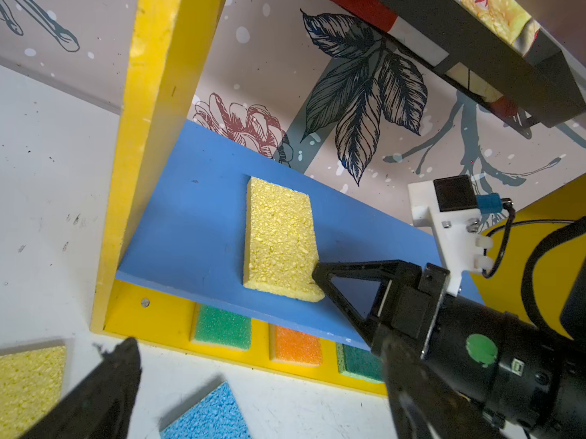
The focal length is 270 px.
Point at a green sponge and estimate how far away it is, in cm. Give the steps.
Location: (219, 328)
Endpoints: (193, 323), (250, 332)
Apparent size = √((250 - 193)² + (332 - 323)²) = 58 px
Actual size ≈ 7.1 cm
Depth = focal length × actual size / apparent size = 270 × 7.1 / 58 = 33.1 cm
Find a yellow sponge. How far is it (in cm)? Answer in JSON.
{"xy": [280, 246], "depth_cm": 26.4}
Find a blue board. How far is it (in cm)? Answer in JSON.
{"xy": [185, 255], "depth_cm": 23.0}
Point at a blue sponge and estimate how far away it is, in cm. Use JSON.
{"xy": [214, 420], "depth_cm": 27.8}
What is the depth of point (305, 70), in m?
0.482
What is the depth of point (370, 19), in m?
0.284
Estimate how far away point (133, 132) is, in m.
0.115
